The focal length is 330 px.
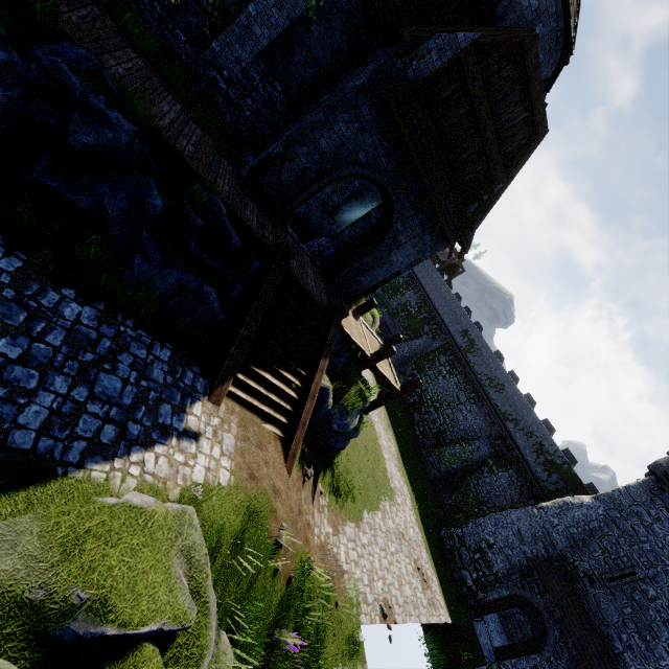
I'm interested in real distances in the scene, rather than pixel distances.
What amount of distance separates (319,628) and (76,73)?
13.7 meters

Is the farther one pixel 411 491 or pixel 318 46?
pixel 411 491

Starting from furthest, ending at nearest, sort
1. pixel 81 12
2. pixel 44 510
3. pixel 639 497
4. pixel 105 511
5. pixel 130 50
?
pixel 639 497 > pixel 130 50 > pixel 81 12 > pixel 105 511 > pixel 44 510

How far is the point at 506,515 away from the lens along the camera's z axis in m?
22.9

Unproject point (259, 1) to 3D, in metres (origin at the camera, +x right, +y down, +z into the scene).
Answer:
(-2.21, -9.86, 9.91)

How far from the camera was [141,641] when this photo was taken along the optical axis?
154 inches

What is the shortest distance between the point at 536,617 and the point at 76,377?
1103 inches

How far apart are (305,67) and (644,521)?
28.9 metres

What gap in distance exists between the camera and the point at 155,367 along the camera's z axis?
6582 mm

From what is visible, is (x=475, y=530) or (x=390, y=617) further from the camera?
(x=475, y=530)

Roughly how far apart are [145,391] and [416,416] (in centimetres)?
3176

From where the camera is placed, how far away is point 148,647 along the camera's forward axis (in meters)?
3.92

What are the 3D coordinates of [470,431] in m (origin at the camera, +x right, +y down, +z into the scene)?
(12.57, 8.91, 30.83)

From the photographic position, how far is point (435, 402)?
112ft

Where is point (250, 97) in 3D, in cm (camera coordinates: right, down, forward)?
(-288, -810, 1144)

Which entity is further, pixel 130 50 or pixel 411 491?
pixel 411 491

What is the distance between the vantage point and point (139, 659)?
3.81 meters

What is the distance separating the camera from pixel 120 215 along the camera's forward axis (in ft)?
21.0

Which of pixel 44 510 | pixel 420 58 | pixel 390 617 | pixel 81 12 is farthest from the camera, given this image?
pixel 390 617

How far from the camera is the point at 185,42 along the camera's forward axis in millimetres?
10281

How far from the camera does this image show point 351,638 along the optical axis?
34.5 feet

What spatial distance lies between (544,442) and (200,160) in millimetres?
30243

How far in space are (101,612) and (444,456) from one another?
29270 millimetres
